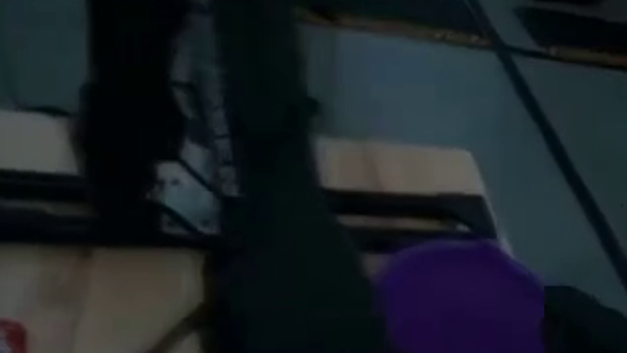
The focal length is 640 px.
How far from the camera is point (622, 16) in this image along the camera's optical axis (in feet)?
11.84

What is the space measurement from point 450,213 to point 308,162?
449 mm

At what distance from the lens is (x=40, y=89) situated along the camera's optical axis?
7.105 feet

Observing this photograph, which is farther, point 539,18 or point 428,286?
point 539,18

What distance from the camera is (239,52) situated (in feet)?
0.92

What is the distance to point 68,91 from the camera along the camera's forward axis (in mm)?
2179

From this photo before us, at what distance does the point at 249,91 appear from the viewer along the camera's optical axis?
281 mm

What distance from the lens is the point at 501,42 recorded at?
10.015 ft

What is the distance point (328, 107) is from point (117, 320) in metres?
1.87

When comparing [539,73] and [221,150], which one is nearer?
[221,150]

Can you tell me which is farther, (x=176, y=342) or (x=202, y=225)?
(x=202, y=225)

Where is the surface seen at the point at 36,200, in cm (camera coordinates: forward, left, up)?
(63.6, 25.3, -2.3)

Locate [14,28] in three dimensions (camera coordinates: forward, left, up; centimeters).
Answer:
(239.8, 101.5, 50.8)

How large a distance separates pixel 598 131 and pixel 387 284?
2453mm

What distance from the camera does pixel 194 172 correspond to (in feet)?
2.21

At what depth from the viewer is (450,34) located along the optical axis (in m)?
3.01

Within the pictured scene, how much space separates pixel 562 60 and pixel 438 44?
2.188ft

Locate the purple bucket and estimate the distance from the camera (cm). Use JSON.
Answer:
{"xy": [460, 328], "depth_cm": 53.2}
